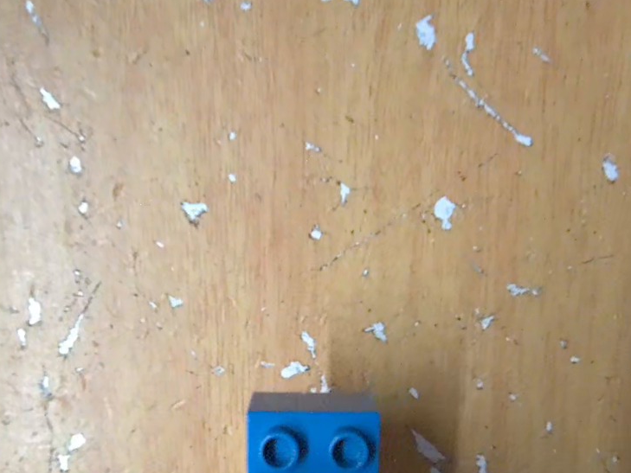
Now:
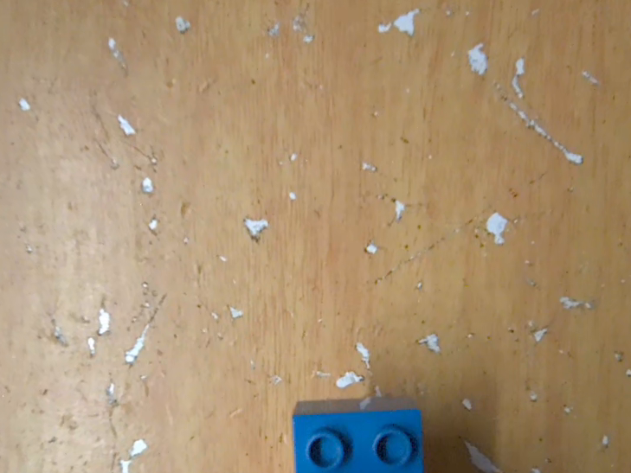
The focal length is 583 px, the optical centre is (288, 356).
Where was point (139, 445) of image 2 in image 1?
[78, 440]
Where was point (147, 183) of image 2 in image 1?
[75, 163]
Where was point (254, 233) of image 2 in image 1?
[192, 217]
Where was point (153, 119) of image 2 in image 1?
[79, 92]
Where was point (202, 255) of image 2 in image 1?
[137, 241]
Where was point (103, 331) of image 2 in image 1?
[34, 322]
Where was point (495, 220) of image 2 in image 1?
[443, 204]
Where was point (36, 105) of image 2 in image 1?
out of view
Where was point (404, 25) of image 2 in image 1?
out of view
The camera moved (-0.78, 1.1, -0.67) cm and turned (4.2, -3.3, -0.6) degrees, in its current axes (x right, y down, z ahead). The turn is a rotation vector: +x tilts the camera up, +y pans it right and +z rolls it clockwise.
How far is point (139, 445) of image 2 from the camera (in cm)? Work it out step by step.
In image 1: (78, 440)
Lens distortion: small
With the camera's turn undone = (78, 440) rotated by (-4.2, 3.3, 0.6) degrees = (112, 480)
Disparity in y = 480 - 445 = 35 px
Pixels from centre = 480 - 356 = 124 px
Depth = (focal length * move down - pixels from centre * move ahead) / disparity = (583 * 1.1 - 124 * (-0.67)) / 35 = (641.3 - (-83.08)) / 35 = 724.38 / 35 = 20.7 cm
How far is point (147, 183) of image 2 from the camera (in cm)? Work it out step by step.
In image 1: (75, 163)
Lens distortion: small, but non-square pixels can throw off triangulation
Depth by eye: about 19.5 cm
